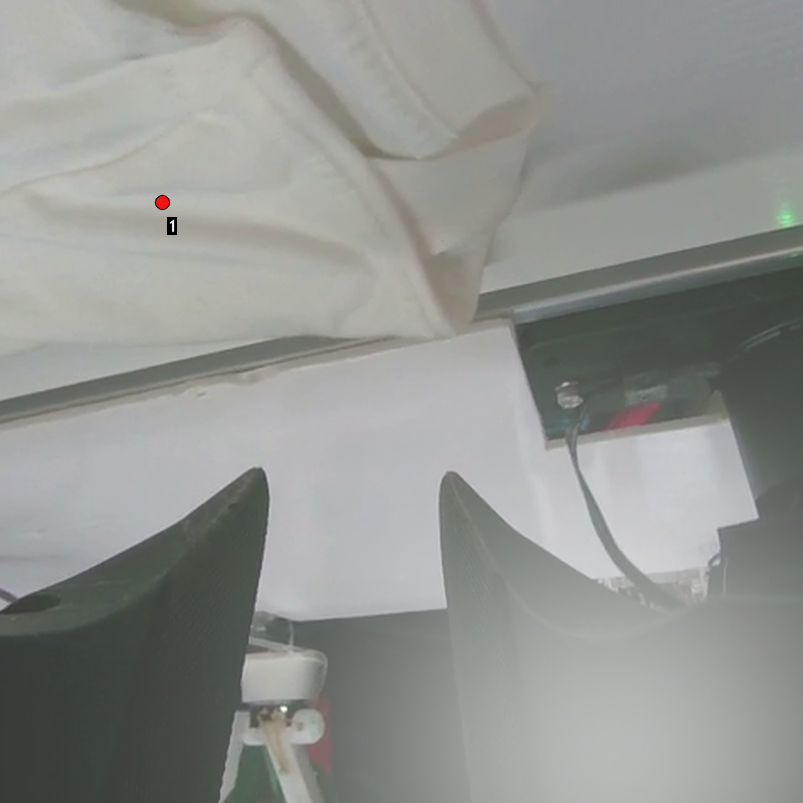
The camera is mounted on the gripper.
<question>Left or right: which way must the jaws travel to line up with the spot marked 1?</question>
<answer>left</answer>
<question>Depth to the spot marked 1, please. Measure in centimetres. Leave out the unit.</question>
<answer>19.0</answer>
